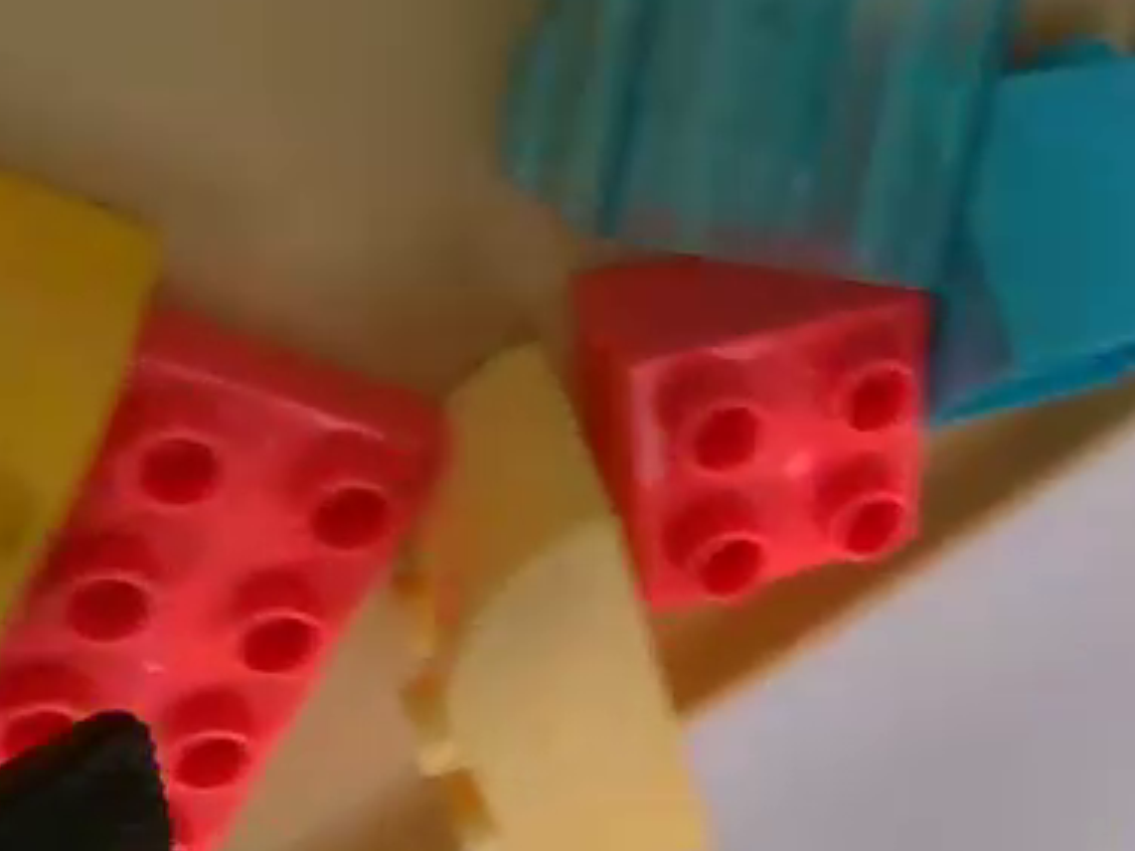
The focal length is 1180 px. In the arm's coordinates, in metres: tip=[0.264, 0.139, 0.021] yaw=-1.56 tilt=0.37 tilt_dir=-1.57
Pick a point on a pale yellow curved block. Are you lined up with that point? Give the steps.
Pale yellow curved block: at (565, 698)
Spot straight below the gripper: (650, 617)
Error right in the picture ~ -0.008 m
Error up in the picture ~ -0.008 m
Picture right, in the arm's axes = (cos(yaw), sin(yaw)) = (cos(-1.56), sin(-1.56)) = (0.011, -1.000)
Picture up, in the arm's axes = (-sin(yaw), cos(yaw)) = (1.000, 0.011)
Move = error right * picture right + error up * picture up = -0.008 * (0.011, -1.000) + (-0.008) * (1.000, 0.011) = (-0.008, 0.008) m
Goal = tip + move = (0.264, 0.139) + (-0.008, 0.008) = (0.256, 0.147) m
Length of the move = sqrt((-0.008)**2 + 0.008**2) = 0.011 m
Lined up (within 0.02 m)? 0.011 < 0.02, so yes
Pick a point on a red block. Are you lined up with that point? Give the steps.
Red block: at (762, 430)
Spot straight below the gripper: (650, 617)
Error right in the picture ~ 0.015 m
Error up in the picture ~ 0.013 m
Picture right, in the arm's axes = (cos(yaw), sin(yaw)) = (cos(-1.56), sin(-1.56)) = (0.011, -1.000)
Picture up, in the arm's axes = (-sin(yaw), cos(yaw)) = (1.000, 0.011)
Move = error right * picture right + error up * picture up = 0.015 * (0.011, -1.000) + 0.013 * (1.000, 0.011) = (0.013, -0.015) m
Goal = tip + move = (0.264, 0.139) + (0.013, -0.015) = (0.277, 0.124) m
Length of the move = sqrt(0.013**2 + (-0.015)**2) = 0.01985 m
Lined up (within 0.02 m)? 0.01985 < 0.02, so yes
